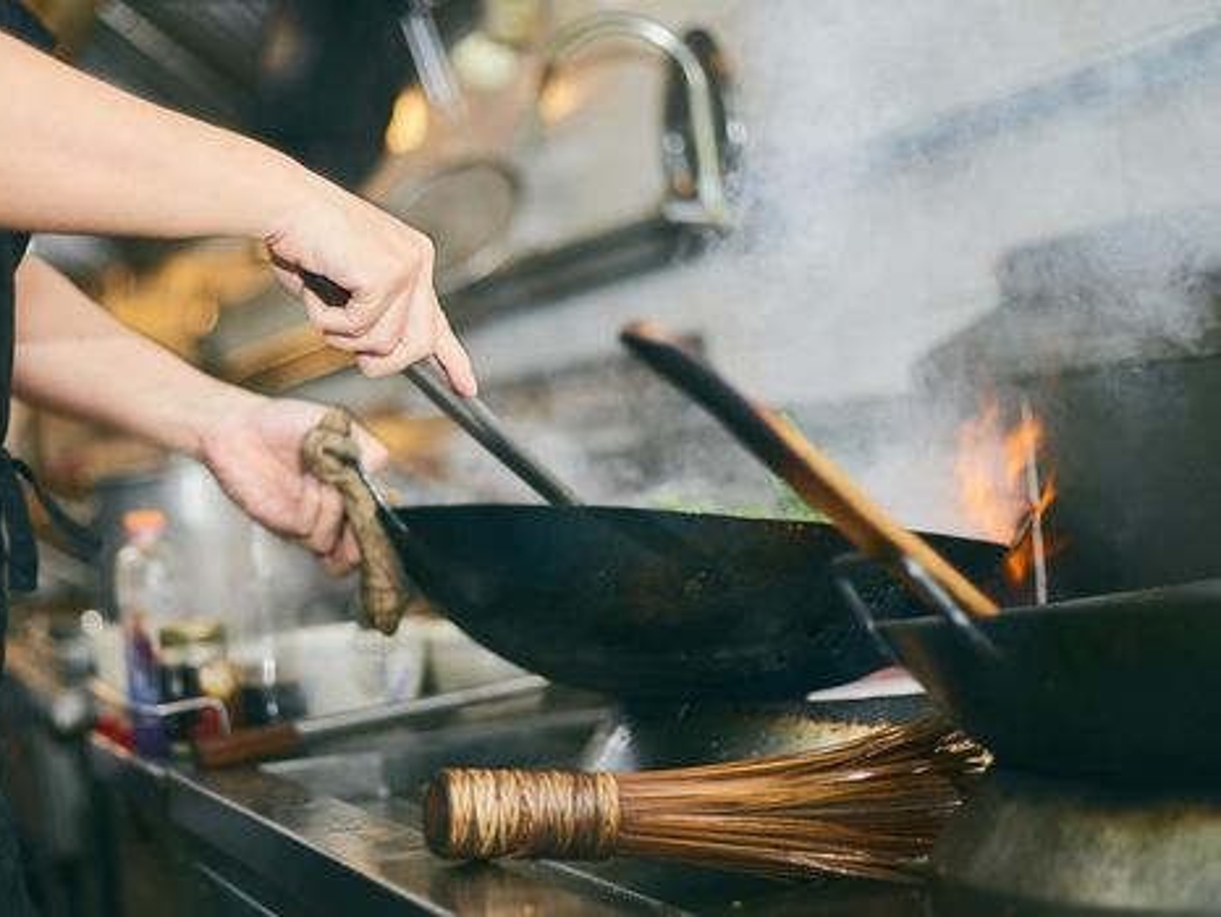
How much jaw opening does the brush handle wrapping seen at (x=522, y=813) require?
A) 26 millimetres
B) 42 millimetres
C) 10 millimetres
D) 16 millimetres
B)

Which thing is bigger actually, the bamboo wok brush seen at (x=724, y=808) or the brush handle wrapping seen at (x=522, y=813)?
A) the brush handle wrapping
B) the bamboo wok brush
B)

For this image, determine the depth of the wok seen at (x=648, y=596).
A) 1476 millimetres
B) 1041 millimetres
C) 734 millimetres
B)

